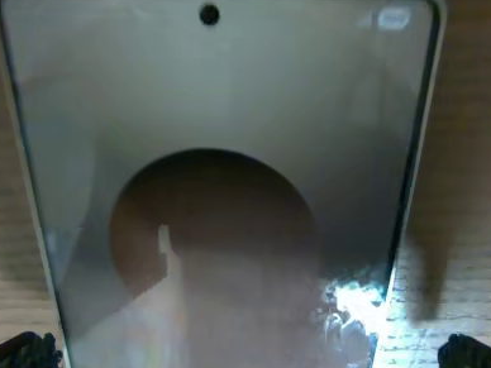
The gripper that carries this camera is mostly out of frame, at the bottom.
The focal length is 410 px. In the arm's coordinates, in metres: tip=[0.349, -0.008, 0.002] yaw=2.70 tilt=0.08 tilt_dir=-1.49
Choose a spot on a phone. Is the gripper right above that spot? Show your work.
Phone: at (220, 104)
Where the gripper would land: (244, 345)
Gap right in the picture ~ -0.004 m
Gap up in the picture ~ 0.058 m
Picture right, in the arm's axes = (cos(yaw), sin(yaw)) = (cos(2.70), sin(2.70)) = (-0.904, 0.427)
Picture up, in the arm's axes = (-sin(yaw), cos(yaw)) = (-0.427, -0.904)
Move = gap right * picture right + gap up * picture up = -0.004 * (-0.904, 0.427) + 0.058 * (-0.427, -0.904) = (-0.021, -0.054) m
Target = tip + move = (0.349, -0.008) + (-0.021, -0.054) = (0.328, -0.062) m
Distance to move = sqrt((-0.021)**2 + (-0.054)**2) = 0.058 m
Lined up (within 0.02 m)? 0.058 >= 0.02, so no
